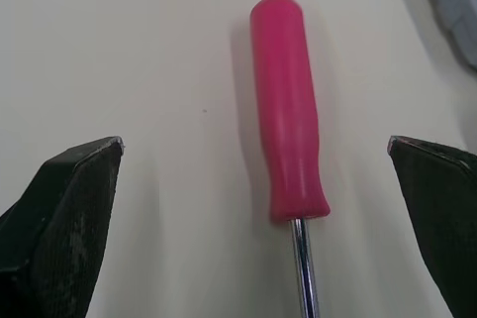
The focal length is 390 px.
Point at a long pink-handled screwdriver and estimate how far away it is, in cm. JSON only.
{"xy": [287, 111], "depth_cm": 13.3}
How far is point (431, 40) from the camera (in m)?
0.171
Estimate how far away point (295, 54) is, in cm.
14.1
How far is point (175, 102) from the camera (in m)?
0.146
